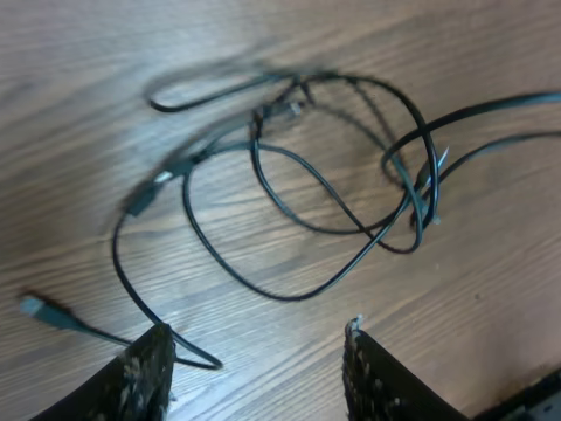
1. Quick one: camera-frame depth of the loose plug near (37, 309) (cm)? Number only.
27.6
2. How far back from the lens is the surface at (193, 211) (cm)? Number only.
31.6
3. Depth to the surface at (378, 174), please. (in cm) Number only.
37.9
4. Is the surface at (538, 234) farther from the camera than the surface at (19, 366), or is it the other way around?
surface at (538, 234)
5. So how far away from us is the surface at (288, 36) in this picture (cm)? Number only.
32.3
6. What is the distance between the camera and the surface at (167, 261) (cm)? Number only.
31.5
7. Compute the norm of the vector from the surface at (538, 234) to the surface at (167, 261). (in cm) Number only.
44.9
